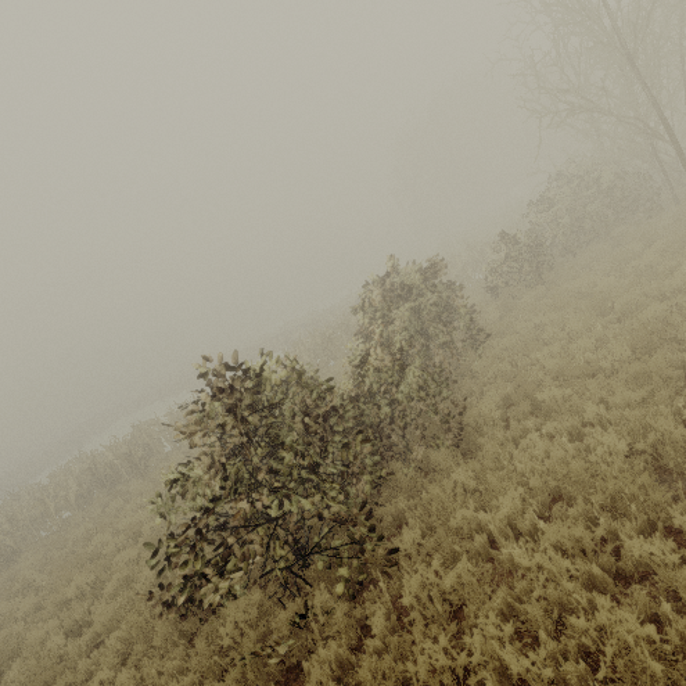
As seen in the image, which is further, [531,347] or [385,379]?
[531,347]

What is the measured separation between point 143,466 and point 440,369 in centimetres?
1530

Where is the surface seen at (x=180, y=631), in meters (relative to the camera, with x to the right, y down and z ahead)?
(-2.64, 4.63, 7.14)

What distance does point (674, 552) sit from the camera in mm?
4672

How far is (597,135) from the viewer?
19.7m

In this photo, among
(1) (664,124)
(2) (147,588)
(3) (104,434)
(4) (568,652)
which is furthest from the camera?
(3) (104,434)

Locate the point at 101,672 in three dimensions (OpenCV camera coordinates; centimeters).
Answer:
(-376, 510, 680)

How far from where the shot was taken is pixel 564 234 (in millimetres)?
17169

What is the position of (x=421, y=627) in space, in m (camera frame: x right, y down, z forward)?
(0.77, 2.85, 4.65)

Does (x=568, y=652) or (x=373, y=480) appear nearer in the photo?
(x=568, y=652)

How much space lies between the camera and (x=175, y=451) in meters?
18.5

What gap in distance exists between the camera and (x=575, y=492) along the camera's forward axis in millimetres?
5983

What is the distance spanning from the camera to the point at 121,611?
834cm

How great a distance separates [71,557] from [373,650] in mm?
11750

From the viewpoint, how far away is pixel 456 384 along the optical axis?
11.1 metres

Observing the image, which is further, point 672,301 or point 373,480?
point 672,301

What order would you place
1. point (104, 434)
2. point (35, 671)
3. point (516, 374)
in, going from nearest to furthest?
point (35, 671)
point (516, 374)
point (104, 434)

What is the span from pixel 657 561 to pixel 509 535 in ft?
5.47

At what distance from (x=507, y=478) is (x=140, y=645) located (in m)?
6.23

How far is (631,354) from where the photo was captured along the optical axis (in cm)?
882
